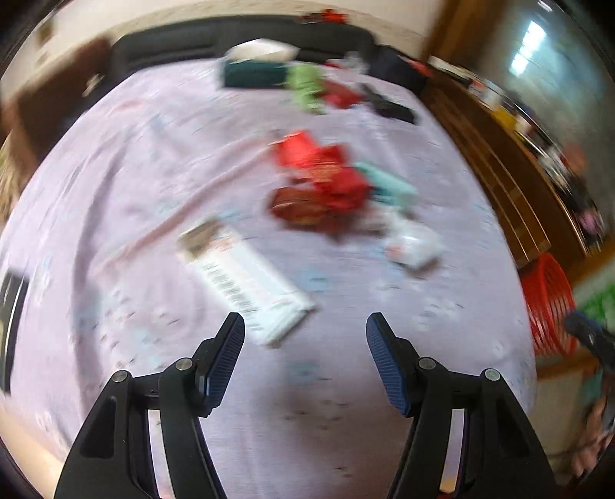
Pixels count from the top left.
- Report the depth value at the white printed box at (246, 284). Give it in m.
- The white printed box at (246, 284) lies at roughly 0.19 metres from the camera.
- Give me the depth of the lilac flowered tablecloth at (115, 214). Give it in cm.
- From the lens, the lilac flowered tablecloth at (115, 214) is about 20 centimetres away.
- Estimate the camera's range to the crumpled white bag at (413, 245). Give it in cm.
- From the lens, the crumpled white bag at (413, 245) is about 21 centimetres away.
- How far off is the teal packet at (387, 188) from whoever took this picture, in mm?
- The z-distance from the camera to the teal packet at (387, 188) is 225 millimetres.
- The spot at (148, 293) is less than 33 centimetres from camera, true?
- yes
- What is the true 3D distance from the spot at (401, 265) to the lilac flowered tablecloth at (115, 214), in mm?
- The distance of the spot at (401, 265) from the lilac flowered tablecloth at (115, 214) is about 329 millimetres.
